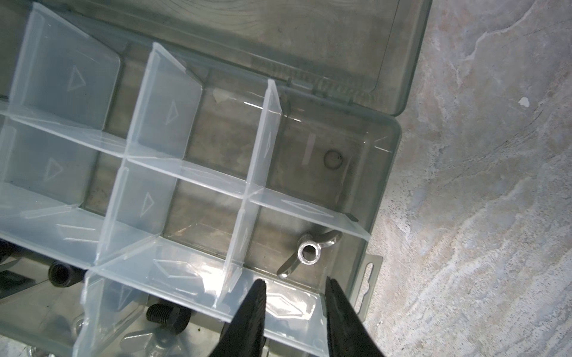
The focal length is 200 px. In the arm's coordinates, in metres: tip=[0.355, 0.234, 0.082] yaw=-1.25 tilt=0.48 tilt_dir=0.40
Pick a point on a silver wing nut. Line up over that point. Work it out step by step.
Silver wing nut: pixel (309, 251)
Where the gripper would land: (294, 242)
Error right in the picture ~ 0.011 m
Error up in the picture ~ -0.005 m
Picture right, in the arm's axes = (cos(yaw), sin(yaw)) = (cos(-1.25), sin(-1.25)) = (0.315, -0.949)
Picture up, in the arm's axes = (-sin(yaw), cos(yaw)) = (0.949, 0.315)
Move = error right * picture right + error up * picture up = 0.011 * (0.315, -0.949) + (-0.005) * (0.949, 0.315) = (-0.001, -0.012) m
Goal = tip + move = (0.355, 0.234) + (-0.001, -0.012) = (0.354, 0.222) m
Distance to move = sqrt((-0.001)**2 + (-0.012)**2) = 0.012 m
Lined up before the move (within 0.02 m)? 0.012 < 0.02, so yes
